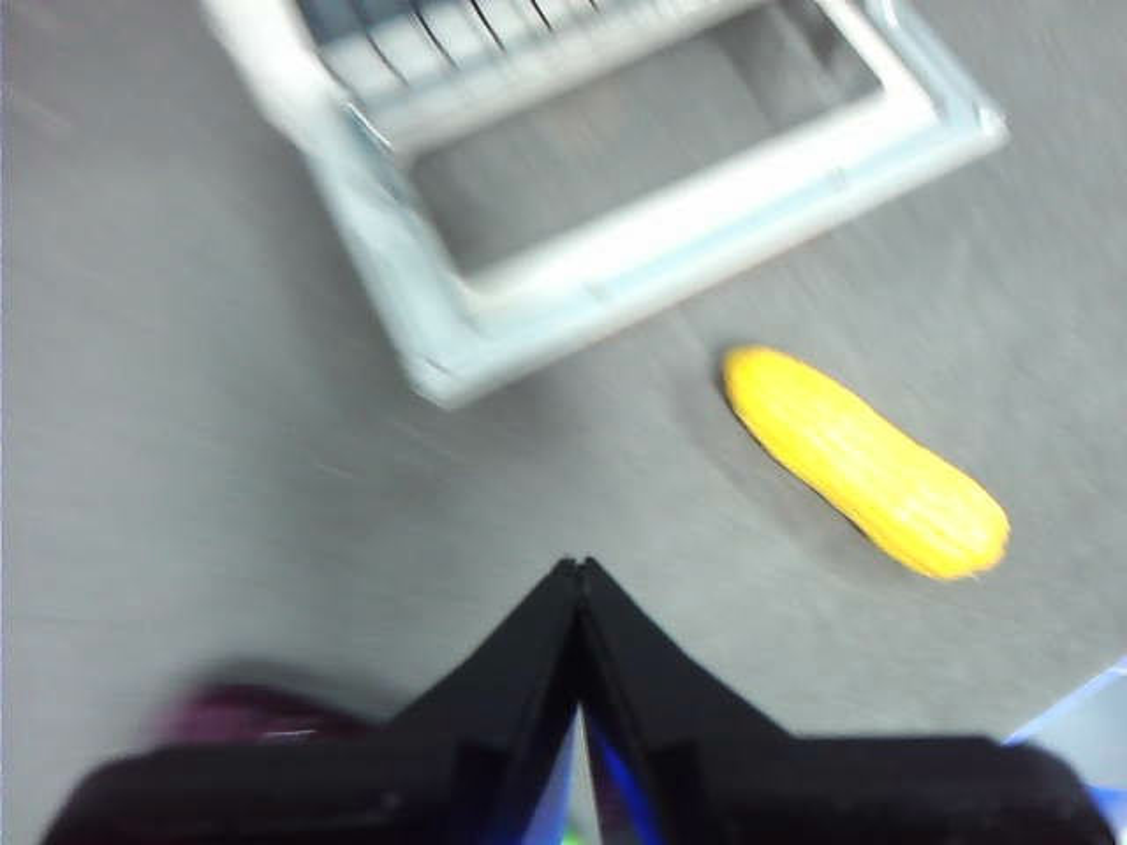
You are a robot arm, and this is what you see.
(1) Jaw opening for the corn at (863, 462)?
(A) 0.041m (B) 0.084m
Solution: (A) 0.041m
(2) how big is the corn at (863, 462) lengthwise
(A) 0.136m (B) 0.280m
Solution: (A) 0.136m
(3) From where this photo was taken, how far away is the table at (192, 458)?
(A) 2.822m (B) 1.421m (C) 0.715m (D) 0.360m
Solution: (D) 0.360m
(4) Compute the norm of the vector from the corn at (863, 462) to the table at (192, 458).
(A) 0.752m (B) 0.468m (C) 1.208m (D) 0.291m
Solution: (D) 0.291m
